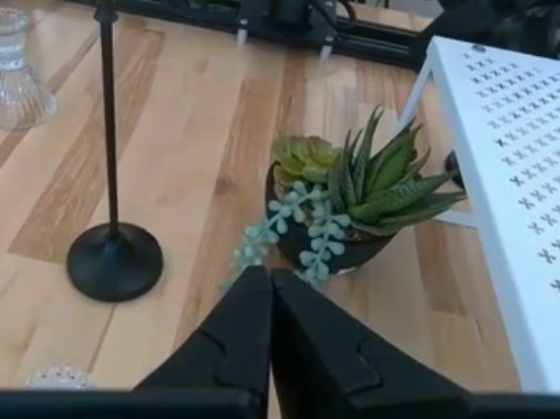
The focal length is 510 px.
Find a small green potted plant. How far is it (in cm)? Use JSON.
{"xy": [351, 191], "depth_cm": 32.4}
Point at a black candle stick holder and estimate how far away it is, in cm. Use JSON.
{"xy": [114, 254], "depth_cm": 35.2}
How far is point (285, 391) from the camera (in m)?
0.086
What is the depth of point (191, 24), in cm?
63.9
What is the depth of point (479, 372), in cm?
34.1
